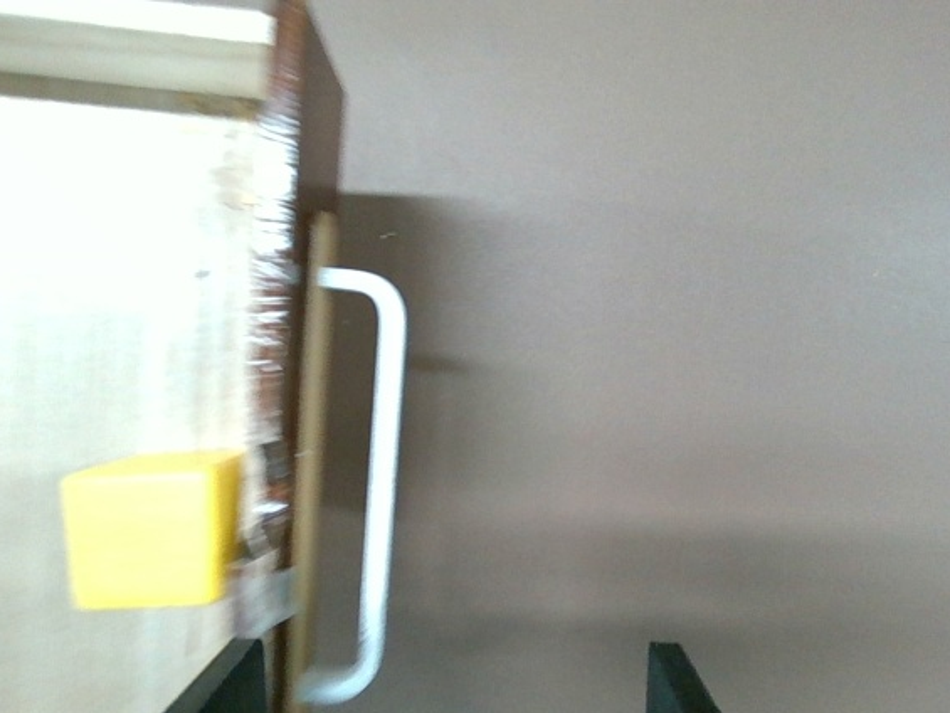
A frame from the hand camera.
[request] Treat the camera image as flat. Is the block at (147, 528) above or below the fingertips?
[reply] above
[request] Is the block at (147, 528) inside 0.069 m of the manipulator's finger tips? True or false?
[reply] false
